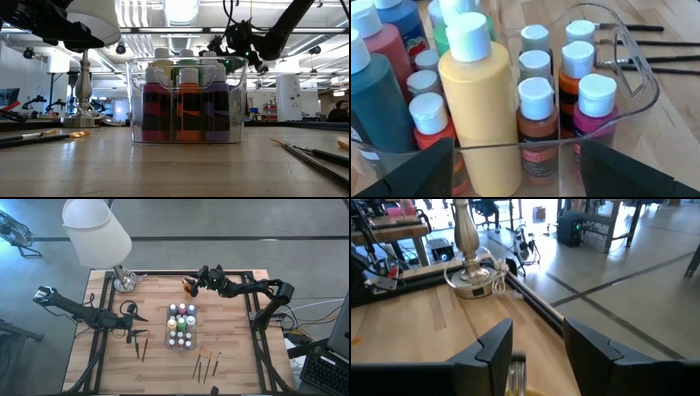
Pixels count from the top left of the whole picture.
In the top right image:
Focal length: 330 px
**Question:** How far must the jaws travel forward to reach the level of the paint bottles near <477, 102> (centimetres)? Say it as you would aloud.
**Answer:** Ten centimetres.

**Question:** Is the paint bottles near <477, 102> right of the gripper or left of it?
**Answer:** Left.

